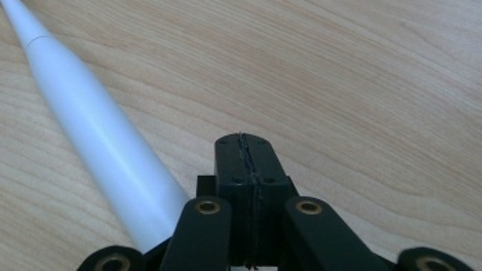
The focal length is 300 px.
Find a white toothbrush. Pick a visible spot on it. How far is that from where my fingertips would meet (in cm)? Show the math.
Where the fingertips would meet: pixel (238, 156), depth ≈ 11.2 cm
White toothbrush: pixel (142, 191), depth ≈ 9.2 cm
Ahead = object depth − fingertip depth = 9.2 − 11.2 = -2.0 cm
Right of the fingertips ≈ -3.1 cm
Down from the fingertips ≈ 0.9 cm
Total distance = √(ahead² + right² + down²) = √((-2.0)² + (-3.1)² + 0.9²) = 3.8 cm
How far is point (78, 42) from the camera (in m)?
0.160
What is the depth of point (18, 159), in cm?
13.1
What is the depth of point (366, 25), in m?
0.168
